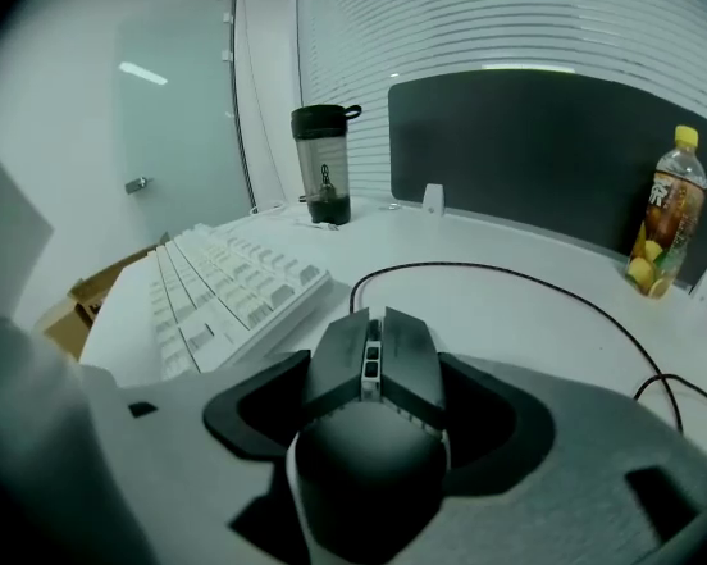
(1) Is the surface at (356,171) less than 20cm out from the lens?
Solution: No
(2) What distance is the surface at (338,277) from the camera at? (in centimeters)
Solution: 20.3cm
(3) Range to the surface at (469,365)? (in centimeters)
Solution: 7.7cm
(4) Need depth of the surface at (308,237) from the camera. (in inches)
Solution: 11.7in
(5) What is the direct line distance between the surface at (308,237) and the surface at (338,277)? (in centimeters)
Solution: 12.9cm
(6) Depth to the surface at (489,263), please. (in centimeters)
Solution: 19.2cm
